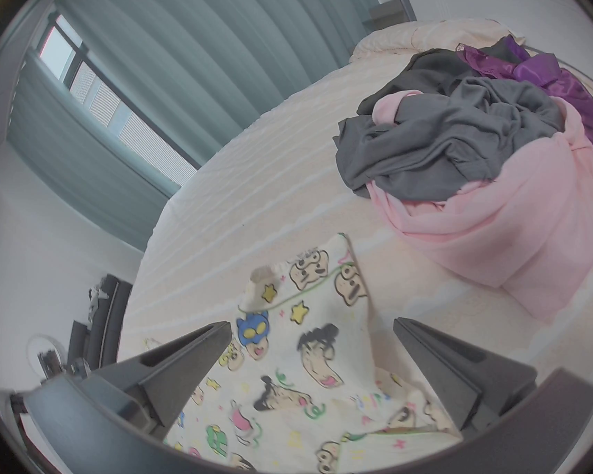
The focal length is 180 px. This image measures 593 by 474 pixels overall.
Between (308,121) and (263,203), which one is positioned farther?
(308,121)

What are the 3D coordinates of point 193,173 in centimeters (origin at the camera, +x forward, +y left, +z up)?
(144.8, 94.2, 56.7)

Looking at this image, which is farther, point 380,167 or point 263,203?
point 263,203

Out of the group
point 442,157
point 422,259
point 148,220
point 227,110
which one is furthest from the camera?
point 148,220

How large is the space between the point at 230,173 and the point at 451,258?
0.609m

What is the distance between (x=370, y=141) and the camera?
144mm

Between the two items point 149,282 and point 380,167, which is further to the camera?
point 149,282

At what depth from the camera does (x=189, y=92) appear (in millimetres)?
896

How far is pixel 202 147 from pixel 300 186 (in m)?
1.344

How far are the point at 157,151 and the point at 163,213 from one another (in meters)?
0.641

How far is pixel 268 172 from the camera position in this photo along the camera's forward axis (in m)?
0.392

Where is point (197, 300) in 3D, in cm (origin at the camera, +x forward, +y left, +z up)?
(30.0, 18.5, -11.9)

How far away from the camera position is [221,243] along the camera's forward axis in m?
0.348

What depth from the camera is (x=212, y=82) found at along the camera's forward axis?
880 mm

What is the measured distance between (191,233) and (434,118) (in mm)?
575

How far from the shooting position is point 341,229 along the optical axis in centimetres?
20.2

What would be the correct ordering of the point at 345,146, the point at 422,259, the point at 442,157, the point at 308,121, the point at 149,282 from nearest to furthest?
the point at 442,157 → the point at 422,259 → the point at 345,146 → the point at 308,121 → the point at 149,282

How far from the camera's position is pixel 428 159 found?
0.116 m

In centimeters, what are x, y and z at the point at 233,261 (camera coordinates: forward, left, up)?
(29.3, 10.7, -4.1)

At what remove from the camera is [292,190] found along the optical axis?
0.298 metres

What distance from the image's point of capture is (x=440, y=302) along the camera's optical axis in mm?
111

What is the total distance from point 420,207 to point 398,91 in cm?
18.8

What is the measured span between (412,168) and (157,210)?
2.100m
